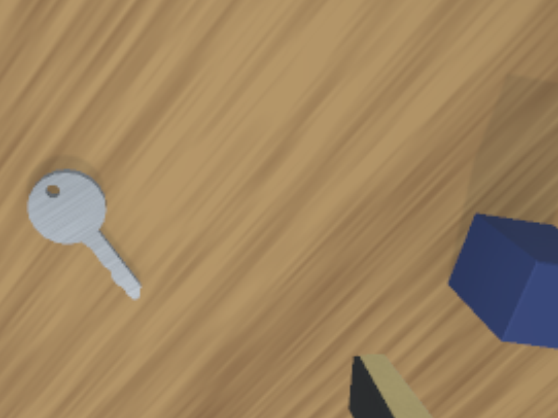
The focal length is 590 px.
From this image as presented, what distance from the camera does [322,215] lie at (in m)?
0.18

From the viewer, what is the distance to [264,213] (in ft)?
0.58

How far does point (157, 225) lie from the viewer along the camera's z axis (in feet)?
0.56

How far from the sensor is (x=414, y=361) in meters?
0.21

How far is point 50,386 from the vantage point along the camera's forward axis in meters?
0.18

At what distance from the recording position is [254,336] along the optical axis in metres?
0.19

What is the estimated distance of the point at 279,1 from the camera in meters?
0.15

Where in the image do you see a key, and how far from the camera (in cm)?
(79,219), 16.0 cm

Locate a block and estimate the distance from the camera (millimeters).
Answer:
(534, 283), 169 millimeters

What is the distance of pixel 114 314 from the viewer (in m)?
0.18
